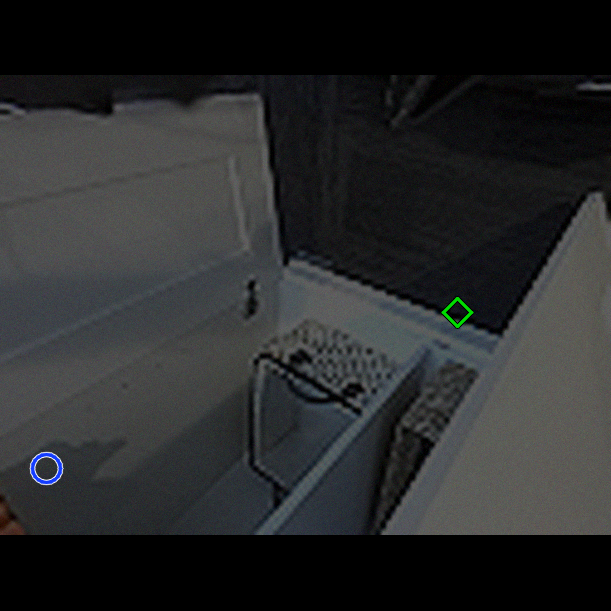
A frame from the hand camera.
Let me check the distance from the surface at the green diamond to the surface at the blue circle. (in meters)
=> 0.78 m
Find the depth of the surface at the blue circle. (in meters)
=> 0.72 m
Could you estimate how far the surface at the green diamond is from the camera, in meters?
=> 0.90 m
